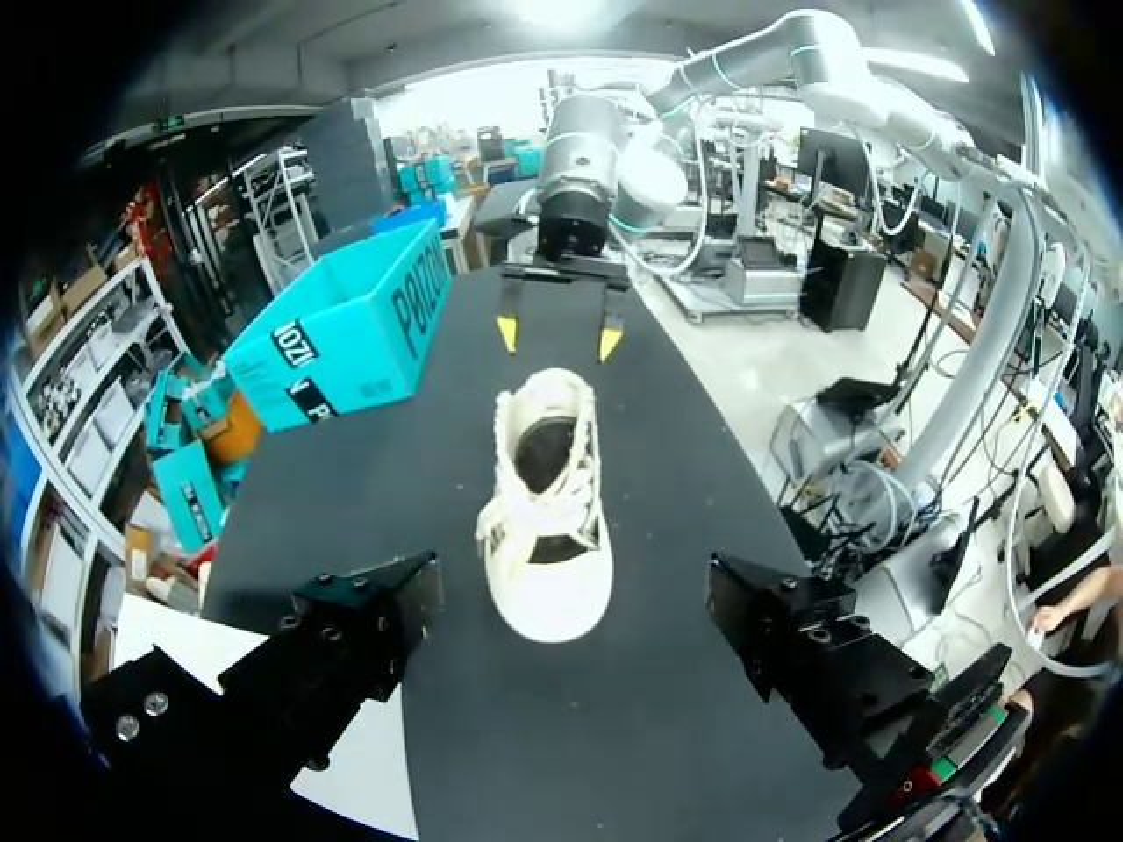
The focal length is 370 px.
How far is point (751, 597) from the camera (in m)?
0.074
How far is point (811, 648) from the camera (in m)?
0.052
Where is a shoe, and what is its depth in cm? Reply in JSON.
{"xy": [539, 530], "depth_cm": 24.3}
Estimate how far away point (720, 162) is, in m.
2.478
